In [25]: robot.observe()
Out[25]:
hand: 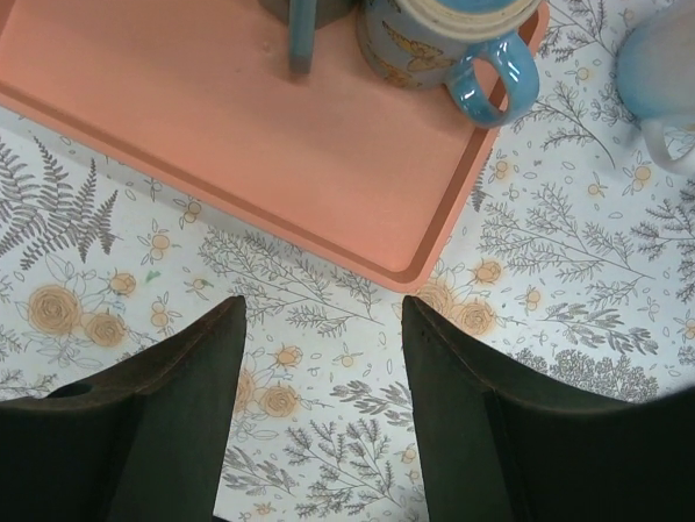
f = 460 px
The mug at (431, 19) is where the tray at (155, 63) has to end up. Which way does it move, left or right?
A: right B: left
A
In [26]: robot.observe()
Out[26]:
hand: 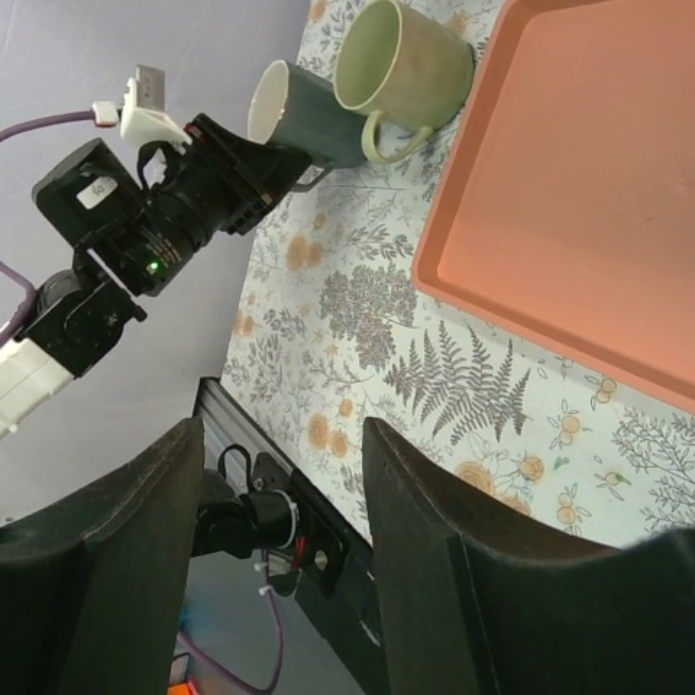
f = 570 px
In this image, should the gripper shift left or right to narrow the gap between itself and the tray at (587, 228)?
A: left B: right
B
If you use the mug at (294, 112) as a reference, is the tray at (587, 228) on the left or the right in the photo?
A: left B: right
B
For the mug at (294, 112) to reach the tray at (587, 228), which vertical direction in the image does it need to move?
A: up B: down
B
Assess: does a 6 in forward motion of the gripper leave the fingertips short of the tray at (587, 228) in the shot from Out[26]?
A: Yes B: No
A
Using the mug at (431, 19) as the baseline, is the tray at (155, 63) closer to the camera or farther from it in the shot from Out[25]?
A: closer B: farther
B
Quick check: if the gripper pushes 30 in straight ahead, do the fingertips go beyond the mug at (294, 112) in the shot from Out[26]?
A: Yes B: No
A
